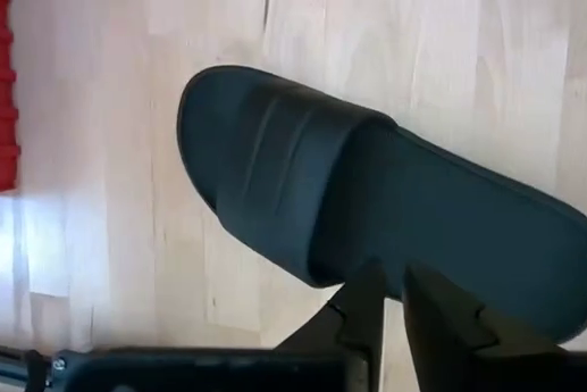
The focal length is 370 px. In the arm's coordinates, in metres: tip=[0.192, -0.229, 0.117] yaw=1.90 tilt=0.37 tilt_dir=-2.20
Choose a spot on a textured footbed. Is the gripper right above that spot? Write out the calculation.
Textured footbed: pixel (421, 208)
Spot straight below the gripper: (406, 234)
Error right in the picture ≈ 0.008 m
Error up in the picture ≈ 0.015 m
Picture right, in the arm's axes = (cos(yaw), sin(yaw)) = (cos(1.90), sin(1.90)) = (-0.323, 0.946)
Picture up, in the arm's axes = (-sin(yaw), cos(yaw)) = (-0.946, -0.323)
Move = error right × picture right + error up × picture up = 0.008 × (-0.323, 0.946) + 0.015 × (-0.946, -0.323) = (-0.017, 0.003) m
Goal = tip + move = (0.192, -0.229) + (-0.017, 0.003) = (0.175, -0.226) m
Length of the move = √((-0.017)² + 0.003²) = 0.017 m
Lined up (within 0.02 m)? 0.017 < 0.02, so yes
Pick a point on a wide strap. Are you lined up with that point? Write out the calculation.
Wide strap: pixel (295, 126)
Spot straight below the gripper: (406, 234)
Error right in the picture ≈ -0.052 m
Error up in the picture ≈ 0.057 m
Picture right, in the arm's axes = (cos(yaw), sin(yaw)) = (cos(1.90), sin(1.90)) = (-0.323, 0.946)
Picture up, in the arm's axes = (-sin(yaw), cos(yaw)) = (-0.946, -0.323)
Move = error right × picture right + error up × picture up = -0.052 × (-0.323, 0.946) + 0.057 × (-0.946, -0.323) = (-0.037, -0.068) m
Goal = tip + move = (0.192, -0.229) + (-0.037, -0.068) = (0.155, -0.297) m
Length of the move = √((-0.037)² + (-0.068)²) = 0.077 m
Lined up (within 0.02 m)? 0.077 ≥ 0.02, so no
